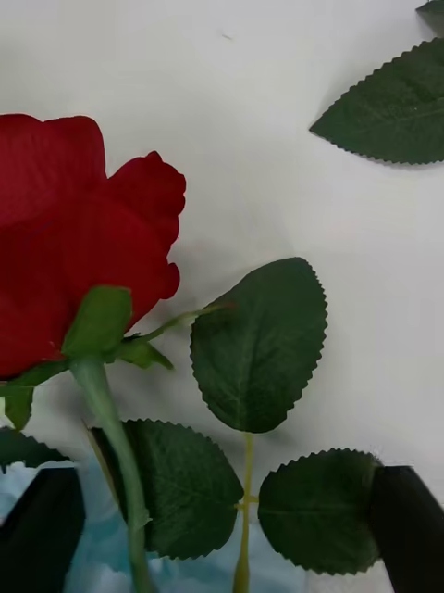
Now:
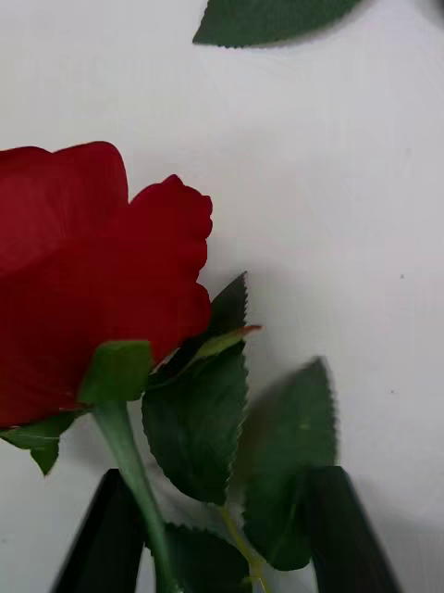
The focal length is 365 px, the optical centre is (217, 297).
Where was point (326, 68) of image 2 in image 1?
[416, 196]
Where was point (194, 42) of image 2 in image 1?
[311, 130]
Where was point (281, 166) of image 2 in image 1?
[362, 273]
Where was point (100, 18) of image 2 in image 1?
[217, 64]
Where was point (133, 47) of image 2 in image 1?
[248, 111]
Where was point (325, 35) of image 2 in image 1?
[423, 166]
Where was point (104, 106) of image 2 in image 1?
[208, 164]
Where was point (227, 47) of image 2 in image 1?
[339, 146]
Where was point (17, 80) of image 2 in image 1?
[111, 101]
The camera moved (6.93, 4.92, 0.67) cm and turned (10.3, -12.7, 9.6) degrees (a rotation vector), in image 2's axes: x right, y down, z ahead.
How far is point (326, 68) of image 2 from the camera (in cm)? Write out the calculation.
In image 1: (416, 196)
Lens distortion: small
Without the rotation = (416, 196) rotated by (-10.3, 12.7, -9.6) degrees = (507, 212)
Disparity in x = 507 - 326 = 181 px
Pixels from centre = 507 - 217 = 290 px
Depth = (focal length * move right - pixels from centre * move ahead) / disparity = (365 * 6.93 - 290 * 0.67) / 181 = (2529.45 - 194.3) / 181 = 2335.15 / 181 = 12.9 cm
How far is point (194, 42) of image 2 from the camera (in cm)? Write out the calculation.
In image 1: (311, 130)
Lens distortion: small
Without the rotation = (311, 130) rotated by (-10.3, 12.7, -9.6) degrees = (369, 175)
Disparity in x = 369 - 194 = 175 px
Pixels from centre = 369 - 217 = 152 px
Depth = (focal length * move right - pixels from centre * move ahead) / disparity = (365 * 6.93 - 152 * 0.67) / 175 = (2529.45 - 101.84) / 175 = 2427.61 / 175 = 13.9 cm
